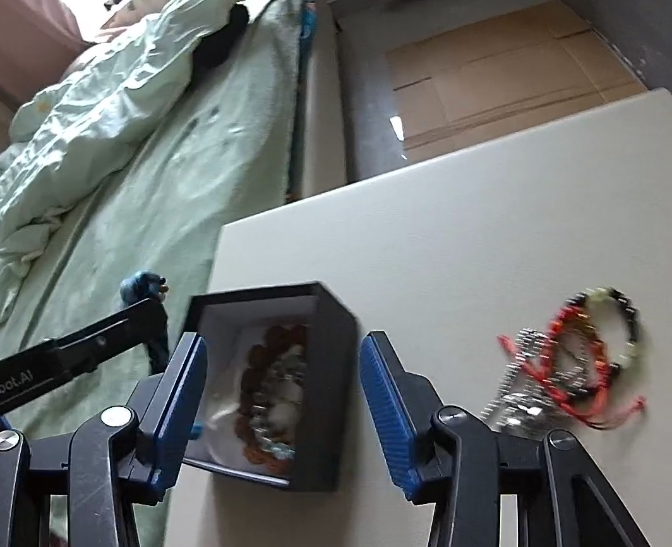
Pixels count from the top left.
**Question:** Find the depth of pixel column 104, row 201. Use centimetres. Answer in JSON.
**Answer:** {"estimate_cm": 59.3}

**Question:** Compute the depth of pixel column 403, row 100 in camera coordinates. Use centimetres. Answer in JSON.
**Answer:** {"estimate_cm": 103.4}

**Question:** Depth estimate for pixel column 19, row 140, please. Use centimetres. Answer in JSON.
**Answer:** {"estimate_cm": 109.4}

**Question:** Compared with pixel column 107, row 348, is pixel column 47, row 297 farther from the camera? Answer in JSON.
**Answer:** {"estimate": true}

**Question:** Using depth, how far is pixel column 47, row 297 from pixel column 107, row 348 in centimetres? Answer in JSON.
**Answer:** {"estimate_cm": 54.3}

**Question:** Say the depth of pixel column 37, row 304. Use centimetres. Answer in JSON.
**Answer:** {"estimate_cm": 52.1}

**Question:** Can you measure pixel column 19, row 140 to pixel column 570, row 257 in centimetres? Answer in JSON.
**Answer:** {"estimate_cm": 171.5}

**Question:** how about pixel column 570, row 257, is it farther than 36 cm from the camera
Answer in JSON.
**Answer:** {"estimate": false}

